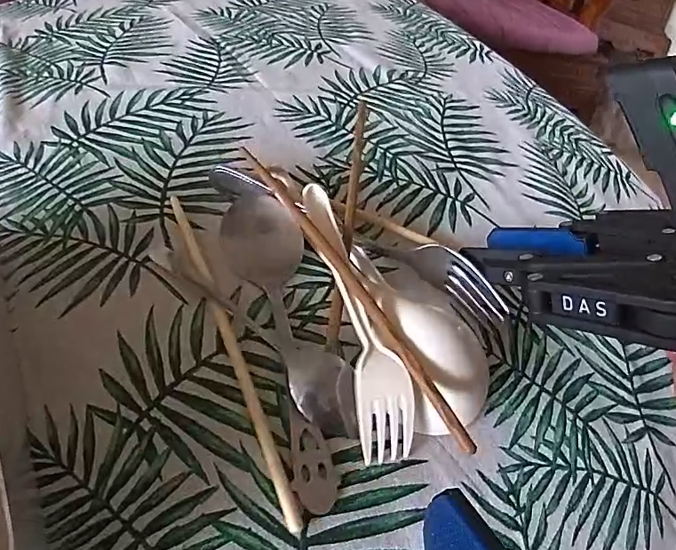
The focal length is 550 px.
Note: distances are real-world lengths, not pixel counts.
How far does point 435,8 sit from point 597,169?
0.622 meters

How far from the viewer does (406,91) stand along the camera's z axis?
1.473 feet

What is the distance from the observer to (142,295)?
25.4cm

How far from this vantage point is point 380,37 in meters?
0.530

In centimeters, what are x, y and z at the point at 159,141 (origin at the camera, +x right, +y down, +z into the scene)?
(-11.3, -9.0, 33.8)

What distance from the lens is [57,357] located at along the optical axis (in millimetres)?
220

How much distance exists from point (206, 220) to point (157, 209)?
3.0cm

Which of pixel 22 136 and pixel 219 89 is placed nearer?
pixel 22 136

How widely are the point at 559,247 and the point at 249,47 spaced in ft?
1.067

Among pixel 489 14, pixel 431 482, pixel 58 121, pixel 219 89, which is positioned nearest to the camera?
pixel 431 482

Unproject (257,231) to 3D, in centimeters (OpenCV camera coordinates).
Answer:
(-4.3, -2.4, 29.5)

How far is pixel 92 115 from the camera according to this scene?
35.4cm

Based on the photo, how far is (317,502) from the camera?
203 millimetres

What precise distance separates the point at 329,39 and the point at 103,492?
45.2 cm

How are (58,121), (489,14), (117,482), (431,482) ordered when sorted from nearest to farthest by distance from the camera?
(117,482) → (431,482) → (58,121) → (489,14)

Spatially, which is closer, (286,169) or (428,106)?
(286,169)

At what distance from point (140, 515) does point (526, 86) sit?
1.720 ft

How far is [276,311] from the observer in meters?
0.259

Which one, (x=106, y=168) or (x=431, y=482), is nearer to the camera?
(x=431, y=482)

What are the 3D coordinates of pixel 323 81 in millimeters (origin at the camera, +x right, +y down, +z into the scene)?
(-6, -160, 435)

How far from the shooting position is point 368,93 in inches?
16.94

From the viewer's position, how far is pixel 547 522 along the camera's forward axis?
217 millimetres

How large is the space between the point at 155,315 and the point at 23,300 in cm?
6.9
